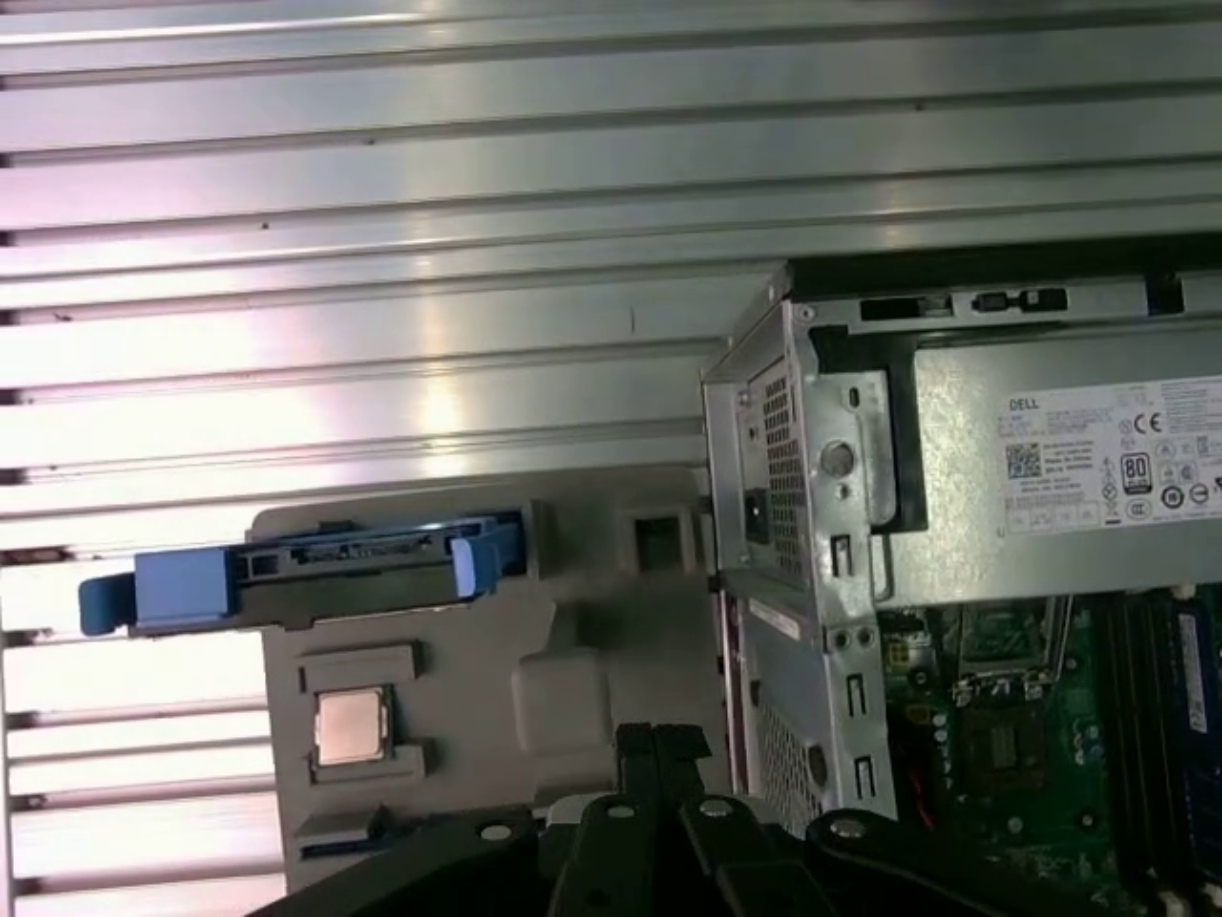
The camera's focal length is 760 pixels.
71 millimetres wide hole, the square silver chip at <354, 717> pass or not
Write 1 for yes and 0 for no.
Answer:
1
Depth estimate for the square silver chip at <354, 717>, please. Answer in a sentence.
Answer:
The depth of the square silver chip at <354, 717> is 356 millimetres.
